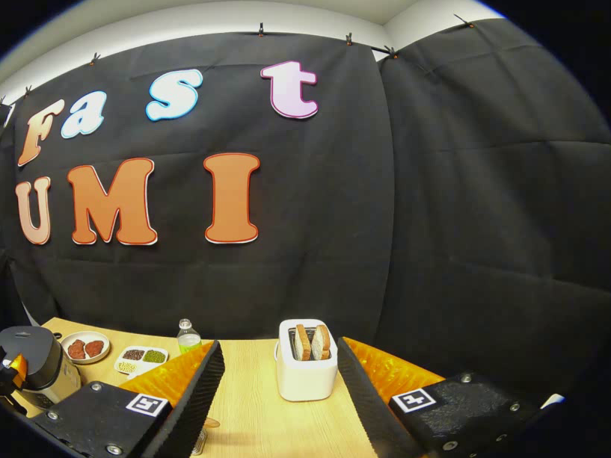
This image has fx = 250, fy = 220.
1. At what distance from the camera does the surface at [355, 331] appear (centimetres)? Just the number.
78.1
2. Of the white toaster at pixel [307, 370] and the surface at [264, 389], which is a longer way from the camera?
surface at [264, 389]
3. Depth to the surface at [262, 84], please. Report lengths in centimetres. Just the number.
65.0
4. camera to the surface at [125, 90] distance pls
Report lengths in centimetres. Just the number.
53.0
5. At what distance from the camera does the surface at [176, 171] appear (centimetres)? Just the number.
61.8
